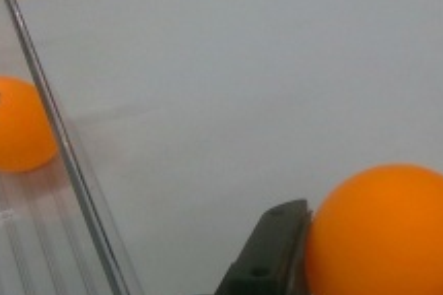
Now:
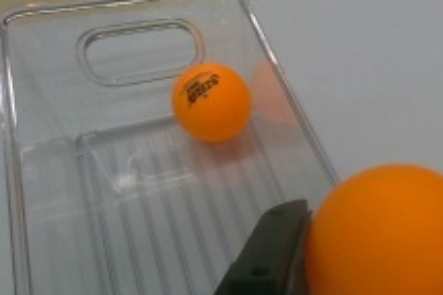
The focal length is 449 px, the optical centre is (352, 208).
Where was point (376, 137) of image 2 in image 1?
[231, 145]
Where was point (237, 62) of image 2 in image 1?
[63, 69]
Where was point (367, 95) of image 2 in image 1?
[224, 97]
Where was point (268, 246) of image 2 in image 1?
on the gripper
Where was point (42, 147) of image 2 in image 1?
out of view
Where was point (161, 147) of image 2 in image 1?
out of view
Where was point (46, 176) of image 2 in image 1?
out of view
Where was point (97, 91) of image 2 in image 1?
out of view
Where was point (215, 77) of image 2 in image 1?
out of view
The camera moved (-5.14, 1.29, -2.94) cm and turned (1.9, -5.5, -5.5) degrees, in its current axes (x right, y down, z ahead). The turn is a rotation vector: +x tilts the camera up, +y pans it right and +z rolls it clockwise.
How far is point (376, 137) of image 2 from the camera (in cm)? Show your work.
Match in image 1: (231, 145)
Lens distortion: small
Corrected for the turn = (231, 145) rotated by (-1.9, 5.5, 5.5) degrees = (282, 152)
Shift in x = 282 − 376 = -94 px
Pixels from centre = 282 − 352 = -70 px
Depth = (focal length × move right − pixels from centre × move ahead) / shift = (449 × (-5.14) − (-70) × (-2.94)) / (-94) = (-2307.86 − 205.8) / (-94) = -2513.66 / (-94) = 26.7 cm
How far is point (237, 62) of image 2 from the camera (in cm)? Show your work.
Match in image 1: (63, 69)
Lens distortion: small
Corrected for the turn = (63, 69) rotated by (-1.9, 5.5, 5.5) degrees = (136, 69)
Shift in x = 136 − 237 = -101 px
Pixels from centre = 136 − 352 = -216 px
Depth = (focal length × move right − pixels from centre × move ahead) / shift = (449 × (-5.14) − (-216) × (-2.94)) / (-101) = (-2307.86 − 635.04) / (-101) = -2942.9 / (-101) = 29.1 cm
